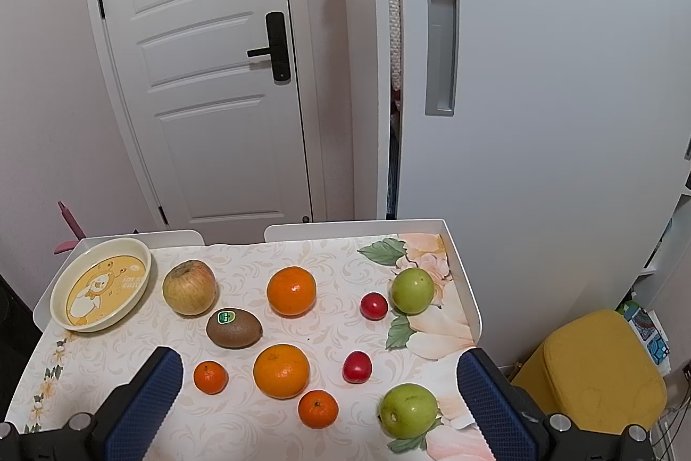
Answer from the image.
Question: Which of the two gets the smaller horizontal pixel coordinate, the green apple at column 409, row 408 or the kiwi?
1. the kiwi
2. the green apple
Answer: 1

Question: Camera's view: is leftward or rightward the way to push the kiwi so it ends up touching the green apple?
1. leftward
2. rightward
Answer: 2

